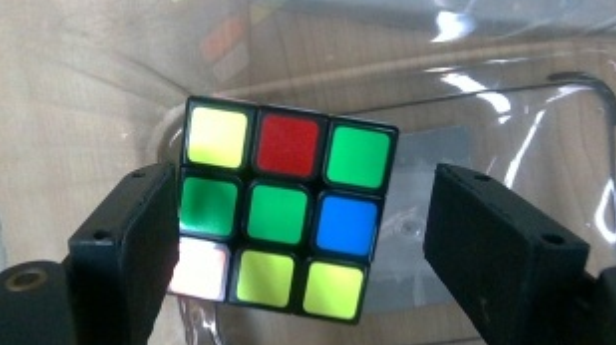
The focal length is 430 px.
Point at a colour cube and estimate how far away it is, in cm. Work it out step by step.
Pixel: (286, 168)
Endpoints: (180, 193), (377, 224)
Apparent size = √((377 − 180)² + (224 − 193)²) = 199 px
Physical size ≈ 4.3 cm
Distance = focal length × physical size ÷ apparent size = 430 × 4.3 ÷ 199 = 9.3 cm
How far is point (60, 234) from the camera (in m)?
0.18
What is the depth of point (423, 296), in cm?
18.0
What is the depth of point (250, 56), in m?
0.17
